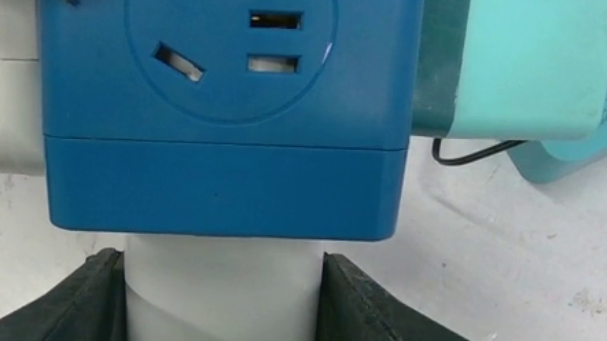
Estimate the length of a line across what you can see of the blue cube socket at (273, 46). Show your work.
Actual span ≈ 5.6 cm
Endpoints: (41, 40), (416, 51)
Apparent span = √((416 − 41)² + (51 − 40)²) = 375 px
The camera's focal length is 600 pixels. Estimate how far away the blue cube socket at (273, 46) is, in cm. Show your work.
Depth = focal length × actual span ÷ apparent span = 600 × 5.6 ÷ 375 = 9.0 cm
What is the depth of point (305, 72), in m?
0.09
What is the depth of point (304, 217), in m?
0.10
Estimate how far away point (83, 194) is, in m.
0.10
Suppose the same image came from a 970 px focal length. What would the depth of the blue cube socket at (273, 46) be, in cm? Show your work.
Depth = focal length × actual span ÷ apparent span = 970 × 5.6 ÷ 375 = 14.5 cm
